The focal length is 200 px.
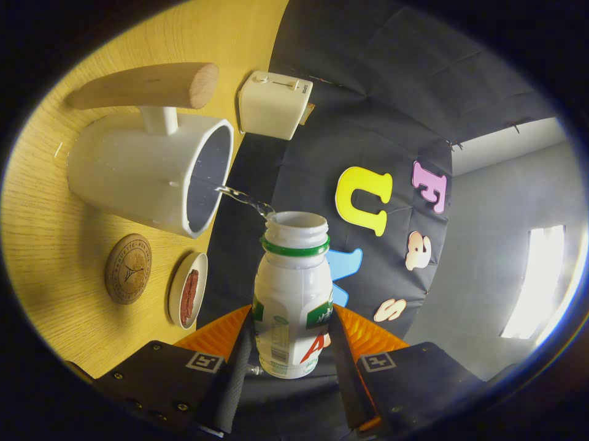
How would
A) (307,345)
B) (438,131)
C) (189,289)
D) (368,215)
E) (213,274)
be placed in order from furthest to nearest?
(438,131)
(368,215)
(213,274)
(189,289)
(307,345)

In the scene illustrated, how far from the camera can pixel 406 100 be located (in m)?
0.903

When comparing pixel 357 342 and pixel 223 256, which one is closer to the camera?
pixel 357 342

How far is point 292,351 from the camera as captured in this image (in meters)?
0.107

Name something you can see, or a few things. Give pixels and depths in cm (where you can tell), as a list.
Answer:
- cream toaster (273,105): 42.0 cm
- round wooden coaster (127,268): 17.0 cm
- bottle (294,294): 10.1 cm
- table (81,245)
- cup (149,174): 8.0 cm
- thin clear stream (244,199)

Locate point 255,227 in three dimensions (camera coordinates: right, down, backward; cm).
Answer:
(-15.3, 3.1, -78.0)

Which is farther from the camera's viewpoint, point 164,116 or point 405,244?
point 405,244

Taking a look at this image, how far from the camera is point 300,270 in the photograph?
0.103m

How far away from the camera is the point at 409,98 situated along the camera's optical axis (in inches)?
34.40

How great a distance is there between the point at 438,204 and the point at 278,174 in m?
1.080

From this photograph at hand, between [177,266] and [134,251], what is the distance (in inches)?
7.50

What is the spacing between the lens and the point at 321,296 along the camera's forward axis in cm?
10.7

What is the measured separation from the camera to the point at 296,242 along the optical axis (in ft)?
0.328

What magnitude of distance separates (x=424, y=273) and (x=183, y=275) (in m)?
1.259

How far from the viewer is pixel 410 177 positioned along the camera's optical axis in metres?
1.039

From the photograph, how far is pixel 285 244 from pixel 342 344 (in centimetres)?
7.1

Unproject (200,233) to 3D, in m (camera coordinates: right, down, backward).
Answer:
(-0.066, 0.010, -0.131)

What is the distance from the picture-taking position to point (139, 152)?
0.251 ft
